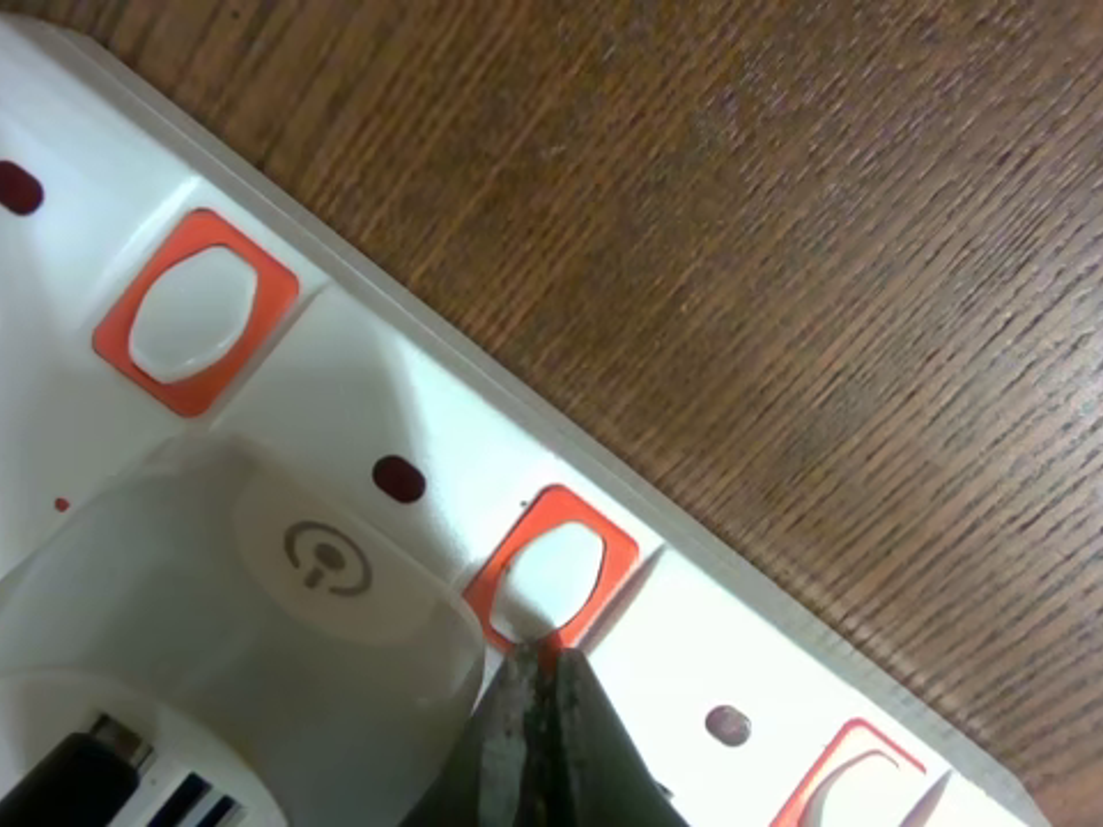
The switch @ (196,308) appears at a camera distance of 100 mm.
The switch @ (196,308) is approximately 13 mm in width.
